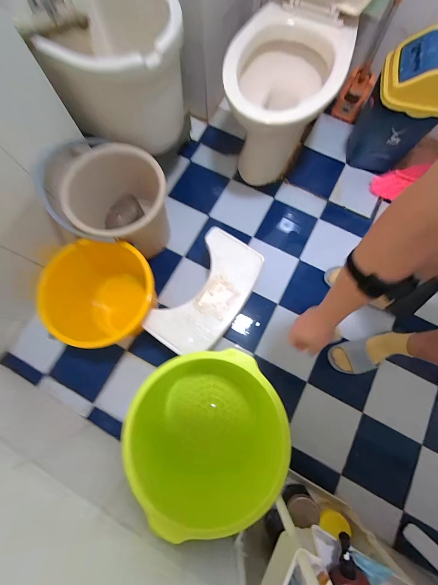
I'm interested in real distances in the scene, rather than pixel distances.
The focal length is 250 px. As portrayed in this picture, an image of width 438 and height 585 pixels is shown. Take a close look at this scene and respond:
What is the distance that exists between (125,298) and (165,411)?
41.7cm

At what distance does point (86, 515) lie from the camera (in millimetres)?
514

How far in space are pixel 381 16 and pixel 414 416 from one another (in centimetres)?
143.9

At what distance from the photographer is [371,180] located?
3.381ft

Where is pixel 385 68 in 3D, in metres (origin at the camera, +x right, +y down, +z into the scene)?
(0.530, -0.712, 0.780)

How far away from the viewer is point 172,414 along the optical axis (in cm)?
75.4

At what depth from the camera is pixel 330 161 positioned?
1085mm

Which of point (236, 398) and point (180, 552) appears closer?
point (180, 552)

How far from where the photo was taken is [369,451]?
79.5 centimetres

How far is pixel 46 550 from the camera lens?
0.457 m

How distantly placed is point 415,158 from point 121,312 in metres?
1.450

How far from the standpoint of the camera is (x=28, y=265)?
0.770 m

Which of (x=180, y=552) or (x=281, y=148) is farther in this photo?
(x=281, y=148)

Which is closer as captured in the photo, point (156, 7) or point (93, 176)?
point (156, 7)

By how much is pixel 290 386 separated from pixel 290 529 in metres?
0.408

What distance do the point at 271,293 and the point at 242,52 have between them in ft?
2.674

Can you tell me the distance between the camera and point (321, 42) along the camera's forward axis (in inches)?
32.44

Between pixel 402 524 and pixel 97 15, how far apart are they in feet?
5.512

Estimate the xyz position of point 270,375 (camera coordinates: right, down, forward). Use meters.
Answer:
(0.178, 0.287, 0.848)

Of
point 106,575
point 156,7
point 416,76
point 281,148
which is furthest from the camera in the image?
point 281,148

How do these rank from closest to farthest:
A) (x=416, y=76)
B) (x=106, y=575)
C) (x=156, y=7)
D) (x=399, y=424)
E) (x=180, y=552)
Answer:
(x=106, y=575) < (x=180, y=552) < (x=156, y=7) < (x=416, y=76) < (x=399, y=424)

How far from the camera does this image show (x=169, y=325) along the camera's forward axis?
720 millimetres

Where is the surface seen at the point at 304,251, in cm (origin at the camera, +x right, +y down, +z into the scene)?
(37.0, -17.8, 106.4)
